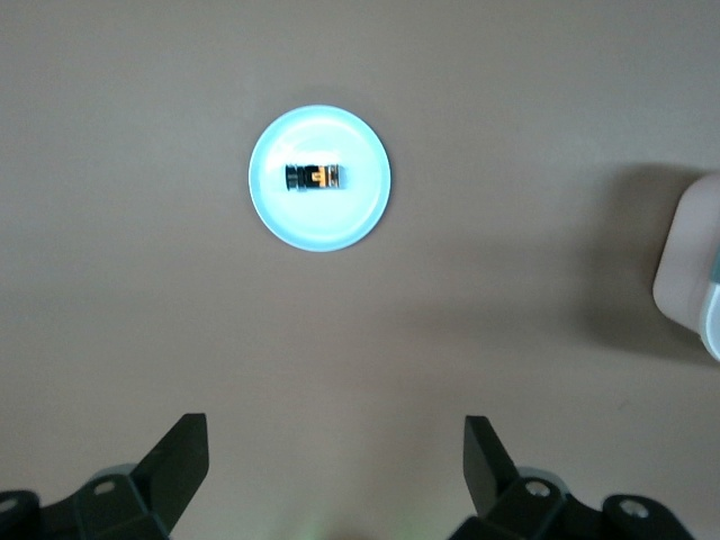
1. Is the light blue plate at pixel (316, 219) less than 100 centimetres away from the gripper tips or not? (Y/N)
Y
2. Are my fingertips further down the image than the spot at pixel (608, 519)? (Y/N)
N
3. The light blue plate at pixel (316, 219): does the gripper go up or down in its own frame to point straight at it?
up
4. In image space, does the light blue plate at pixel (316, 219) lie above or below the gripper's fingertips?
above
